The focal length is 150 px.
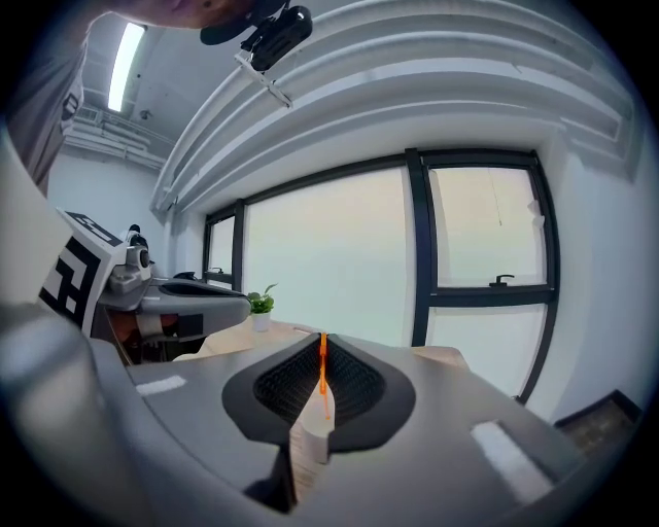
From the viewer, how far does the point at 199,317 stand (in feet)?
0.290

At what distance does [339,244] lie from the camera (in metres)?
1.031

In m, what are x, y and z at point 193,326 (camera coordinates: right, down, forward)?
(-0.097, 0.047, 0.084)

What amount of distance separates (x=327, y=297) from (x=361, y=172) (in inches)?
35.27

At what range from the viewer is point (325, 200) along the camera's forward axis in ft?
3.579

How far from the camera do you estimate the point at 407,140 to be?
2.281ft

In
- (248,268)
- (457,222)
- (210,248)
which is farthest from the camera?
(210,248)

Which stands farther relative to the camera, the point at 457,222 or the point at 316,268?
the point at 316,268

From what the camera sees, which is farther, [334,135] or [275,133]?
[275,133]

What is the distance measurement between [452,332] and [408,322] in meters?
0.263

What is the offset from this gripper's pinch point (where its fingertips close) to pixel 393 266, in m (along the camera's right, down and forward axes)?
(0.383, -0.022, 0.768)

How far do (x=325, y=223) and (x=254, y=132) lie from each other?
0.850 meters

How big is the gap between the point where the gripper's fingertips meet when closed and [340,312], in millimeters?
950

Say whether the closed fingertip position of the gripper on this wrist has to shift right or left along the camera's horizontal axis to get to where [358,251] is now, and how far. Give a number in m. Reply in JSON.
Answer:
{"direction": "right", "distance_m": 0.191}

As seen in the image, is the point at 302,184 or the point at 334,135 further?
the point at 302,184

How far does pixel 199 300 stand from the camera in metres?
0.092

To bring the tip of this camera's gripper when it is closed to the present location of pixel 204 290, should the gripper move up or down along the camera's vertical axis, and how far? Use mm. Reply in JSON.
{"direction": "up", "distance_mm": 27}

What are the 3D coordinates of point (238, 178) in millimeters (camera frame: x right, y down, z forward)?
(-764, -689, 1106)

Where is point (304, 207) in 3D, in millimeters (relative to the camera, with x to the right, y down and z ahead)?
(-198, -417, 1169)

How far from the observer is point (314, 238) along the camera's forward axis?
1118 millimetres

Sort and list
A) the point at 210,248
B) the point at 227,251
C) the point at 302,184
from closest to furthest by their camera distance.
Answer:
the point at 302,184
the point at 227,251
the point at 210,248

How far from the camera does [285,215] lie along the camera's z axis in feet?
4.104

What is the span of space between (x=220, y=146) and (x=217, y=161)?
30.1cm

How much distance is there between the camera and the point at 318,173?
1.081 m

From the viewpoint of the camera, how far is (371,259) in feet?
3.069

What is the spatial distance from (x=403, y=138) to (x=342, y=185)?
497 millimetres

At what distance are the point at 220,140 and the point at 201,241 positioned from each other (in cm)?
152.7
